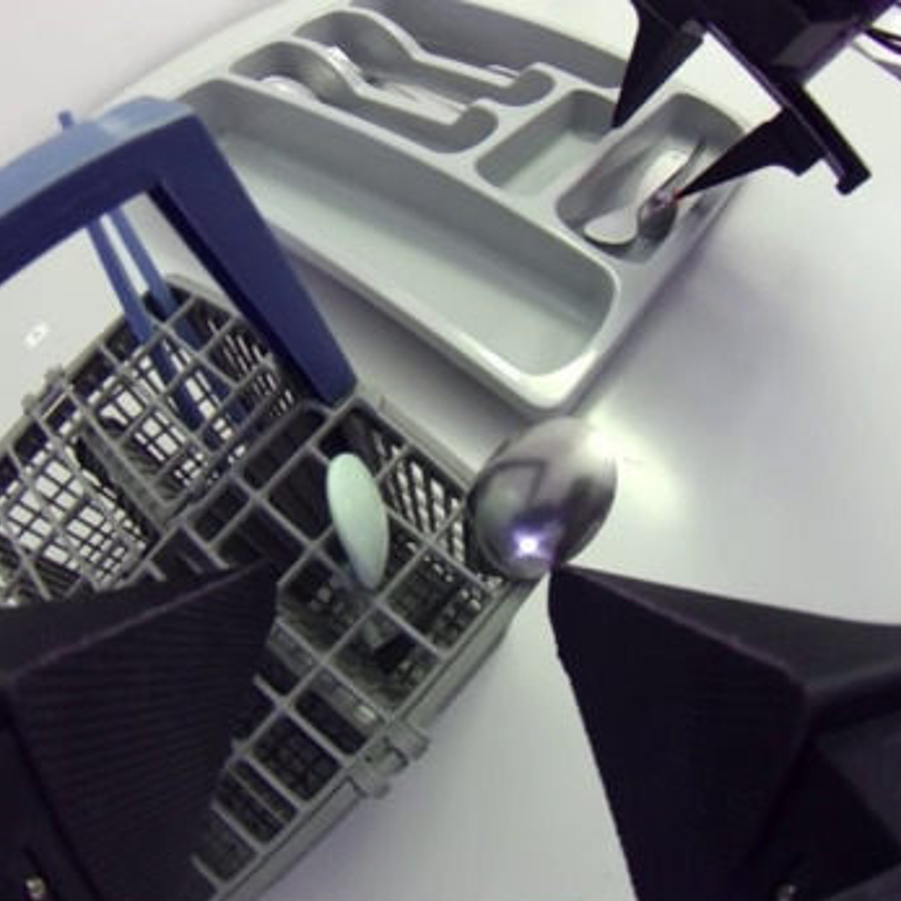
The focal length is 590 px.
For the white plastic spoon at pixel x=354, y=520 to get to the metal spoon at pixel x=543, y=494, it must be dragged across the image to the right.
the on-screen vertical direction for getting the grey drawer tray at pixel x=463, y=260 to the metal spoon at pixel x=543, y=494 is down
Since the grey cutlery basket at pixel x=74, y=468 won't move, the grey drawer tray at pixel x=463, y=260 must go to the left in the image to meet it.
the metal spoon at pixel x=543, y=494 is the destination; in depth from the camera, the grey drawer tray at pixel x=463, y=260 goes closer
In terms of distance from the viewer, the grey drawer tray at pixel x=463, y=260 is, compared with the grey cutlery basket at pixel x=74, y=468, farther.
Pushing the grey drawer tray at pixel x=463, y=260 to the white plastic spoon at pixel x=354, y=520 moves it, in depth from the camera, closer
